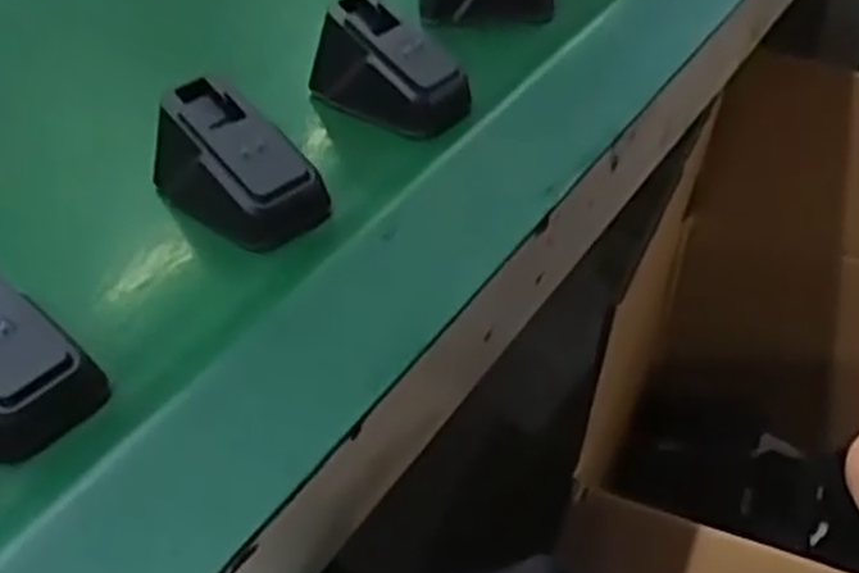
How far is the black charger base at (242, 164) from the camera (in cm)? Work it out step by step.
Edge pixels: (164, 94), (316, 226)
True size: about 7.8 cm
Apparent size = sqrt((316 - 164)^2 + (226 - 94)^2) = 201 px
Focal length: about 950 px
Distance from the camera = focal length * true size / apparent size = 950 * 7.8 / 201 = 36.9 cm
